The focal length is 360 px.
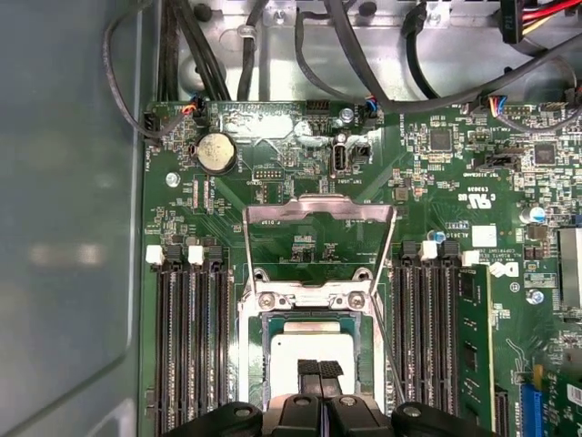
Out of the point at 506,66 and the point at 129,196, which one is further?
the point at 506,66

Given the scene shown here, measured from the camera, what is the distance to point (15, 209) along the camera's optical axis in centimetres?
10.6

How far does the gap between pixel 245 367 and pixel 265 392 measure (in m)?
0.02

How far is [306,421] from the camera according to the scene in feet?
0.30

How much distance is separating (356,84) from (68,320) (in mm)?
189

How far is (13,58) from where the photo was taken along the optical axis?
0.346 feet

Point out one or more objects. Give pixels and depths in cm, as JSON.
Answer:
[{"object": "cpu cover", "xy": [318, 206], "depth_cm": 13.9}]

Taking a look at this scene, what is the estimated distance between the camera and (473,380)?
0.17 metres

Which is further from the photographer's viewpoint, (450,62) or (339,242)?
(450,62)

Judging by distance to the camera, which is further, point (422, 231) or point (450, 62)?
point (450, 62)

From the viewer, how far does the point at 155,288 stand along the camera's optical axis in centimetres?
19.0

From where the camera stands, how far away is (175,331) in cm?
18.7

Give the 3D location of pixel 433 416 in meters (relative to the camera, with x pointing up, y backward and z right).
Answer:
(-0.051, -0.094, 0.038)

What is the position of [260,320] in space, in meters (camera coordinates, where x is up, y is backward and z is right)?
(-0.050, -0.189, -0.015)

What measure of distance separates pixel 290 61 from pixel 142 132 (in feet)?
0.32

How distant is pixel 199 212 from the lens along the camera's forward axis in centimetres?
19.4

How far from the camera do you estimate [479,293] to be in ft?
0.54

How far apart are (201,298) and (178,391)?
0.163 ft
